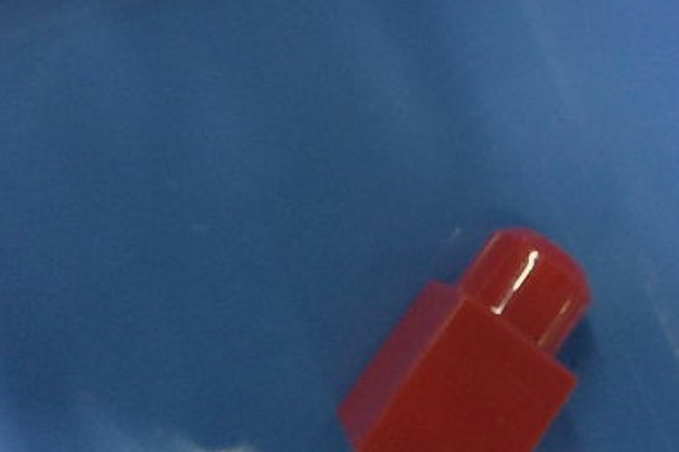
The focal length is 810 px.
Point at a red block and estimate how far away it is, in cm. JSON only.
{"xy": [466, 386], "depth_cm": 16.1}
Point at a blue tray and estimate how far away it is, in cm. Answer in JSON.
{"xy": [222, 58], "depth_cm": 17.8}
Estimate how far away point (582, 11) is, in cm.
19.7
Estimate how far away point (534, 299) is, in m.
0.167
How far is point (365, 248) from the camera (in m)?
0.185
